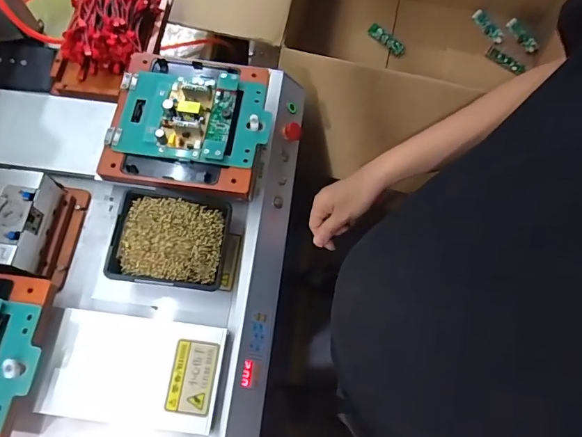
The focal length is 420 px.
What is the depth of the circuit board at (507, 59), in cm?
101.8
